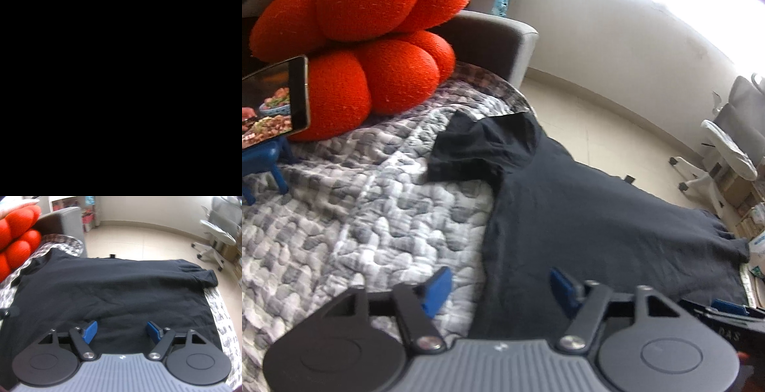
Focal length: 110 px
Camera-to-shirt @ (113, 289) range? (Unit: inches) A rough figure will do. Answer in JSON.

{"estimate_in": 8}

Quick one: depth of the point at (168, 217)? (Unit: inches) A rough figure will do. Answer in JSON.

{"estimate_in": 57}

So how far away from us is the point at (154, 270) in this picture? (Unit: inches) A rough figure will do. Answer in JSON.

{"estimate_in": 10}

How far into the scene is the point at (103, 302), counting from the camera? (Unit: inches) A rough figure will do. Answer in JSON.

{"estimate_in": 8}

Camera-to-point at (93, 229) range? (Unit: inches) A rough figure will do. Answer in JSON.

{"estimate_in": 65}

Give the depth of the point at (180, 359) relative to the camera. (Unit: inches) A rough figure will do. Answer in JSON.

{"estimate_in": 2}

For this image, is the camera closer to the point at (82, 353) or not, when compared with the point at (41, 365)? Answer in JSON.

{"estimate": false}

Estimate the true distance between the point at (168, 217) and the shirt @ (113, 289). (Unit: inches) A rough figure will do. Answer in JSON.

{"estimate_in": 79}

